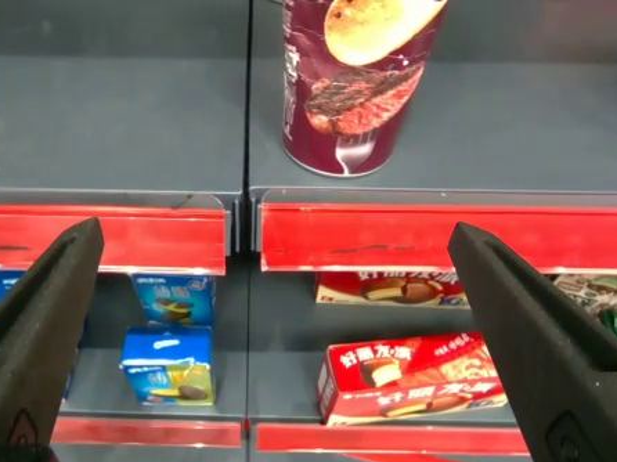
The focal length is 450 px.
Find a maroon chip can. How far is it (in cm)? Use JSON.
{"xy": [357, 40], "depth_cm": 19.6}
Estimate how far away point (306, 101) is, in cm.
23.0
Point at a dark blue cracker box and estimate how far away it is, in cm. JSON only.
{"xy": [176, 296], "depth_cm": 58.7}
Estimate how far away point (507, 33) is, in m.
0.343
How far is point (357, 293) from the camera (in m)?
0.658
